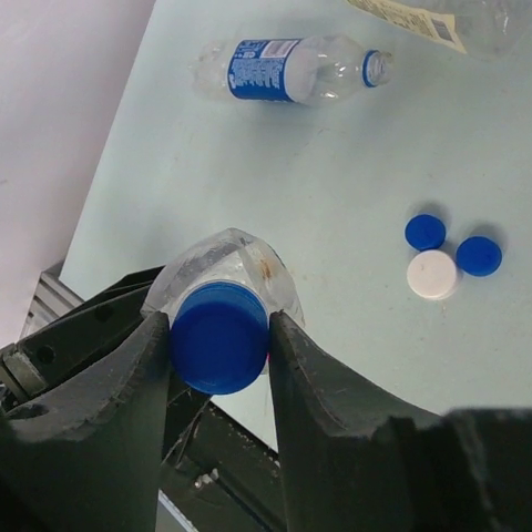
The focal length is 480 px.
Which is shorter in length in real life, the bottle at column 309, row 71 or the round blue plastic cap at column 423, row 232?
[A] the round blue plastic cap [B] the bottle
[A] the round blue plastic cap

The white cap at column 433, row 276 stays where it is. Does the bottle need to be moved left or right to reach it?
[A] left [B] right
[B] right

I need the image direction: is the bottle up or down from the round blue plastic cap at column 423, row 232 in this shot?
[A] up [B] down
[A] up

From the bottle, which vertical direction in the image leads to the white cap at column 433, row 276? Select up or down.
[A] down [B] up
[A] down

Pick the round blue plastic cap at column 423, row 232 as your reference: is the bottle to the left or to the right in the frame?
[A] right [B] left
[B] left

Does the white cap at column 433, row 276 measure less than 9cm in width?
[A] No [B] Yes
[B] Yes

